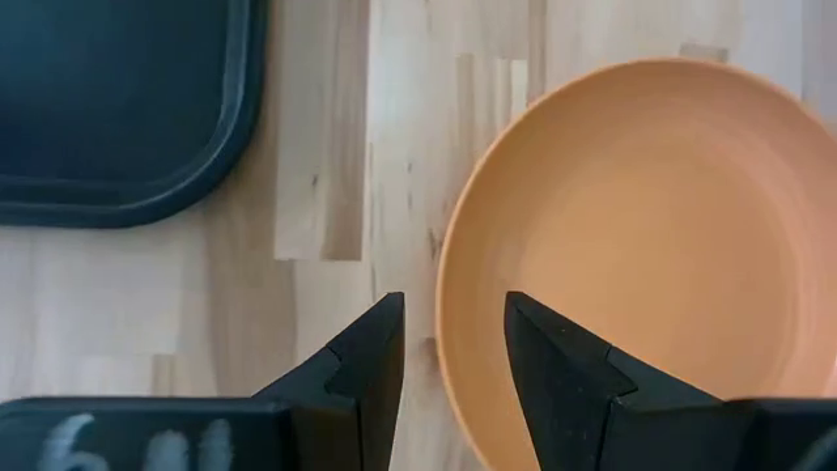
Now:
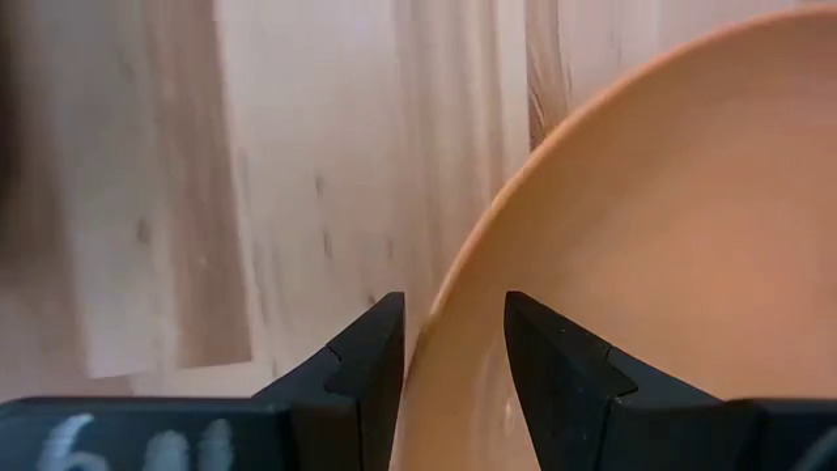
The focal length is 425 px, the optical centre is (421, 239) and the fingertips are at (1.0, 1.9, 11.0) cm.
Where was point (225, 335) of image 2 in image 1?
[348, 243]
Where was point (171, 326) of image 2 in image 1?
[321, 234]
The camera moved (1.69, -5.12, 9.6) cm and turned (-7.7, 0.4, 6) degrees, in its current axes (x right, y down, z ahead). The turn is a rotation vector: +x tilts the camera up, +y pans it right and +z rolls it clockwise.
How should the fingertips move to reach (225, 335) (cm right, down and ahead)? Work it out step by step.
Same point in image 1: (348, 243)
Lens distortion: small
With the camera's turn undone = (348, 243) rotated by (7.7, -0.4, -6) degrees = (342, 194)
Disparity in y = 194 − 335 = -141 px
Pixels from centre = 194 − 239 = -45 px
Depth = (focal length × move down − pixels from centre × move ahead) / disparity = (425 × (-5.12) − (-45) × 9.6) / (-141) = (-2176 − (-432)) / (-141) = -1744 / (-141) = 12.4 cm
Right of the camera = (x − centre x) × depth / focal length = (225 − 421) × 12.4 / 425 = -5.7 cm
Down from the camera = (y − centre y) × depth / focal length = (335 − 239) × 12.4 / 425 = 2.8 cm
Offset = (right, down, depth) − fingertips = (-5.7, 2.8, 12.4) − (1.0, 1.9, 11.0) = (-6.7, 0.9, 1.4) cm
Between the fingers? no
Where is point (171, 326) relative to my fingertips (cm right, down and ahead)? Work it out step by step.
Same point in image 1: (321, 234)
Lens distortion: small
With the camera's turn undone = (321, 234) rotated by (7.7, -0.4, -6) degrees = (314, 187)
Disparity in x = 314 − 171 = 143 px
Pixels from centre = 314 − 421 = -107 px
Depth = (focal length × move right − pixels from centre × move ahead) / disparity = (425 × 1.69 − (-107) × 9.6) / 143 = (718.25 − (-1027.2)) / 143 = 1745.45 / 143 = 12.2 cm
Right of the camera = (x − centre x) × depth / focal length = (171 − 421) × 12.2 / 425 = -7.2 cm
Down from the camera = (y − centre y) × depth / focal length = (326 − 239) × 12.2 / 425 = 2.5 cm
Offset = (right, down, depth) − fingertips = (-7.2, 2.5, 12.2) − (1.0, 1.9, 11.0) = (-8.2, 0.6, 1.2) cm
Between the fingers? no
